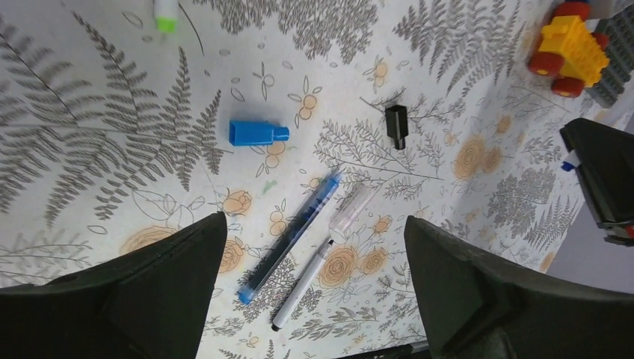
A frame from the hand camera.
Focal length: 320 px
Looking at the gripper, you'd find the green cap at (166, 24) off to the left in this shot.
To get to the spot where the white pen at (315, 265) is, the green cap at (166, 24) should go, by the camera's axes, 2.7 inches right, 5.5 inches down and 4.2 inches forward.
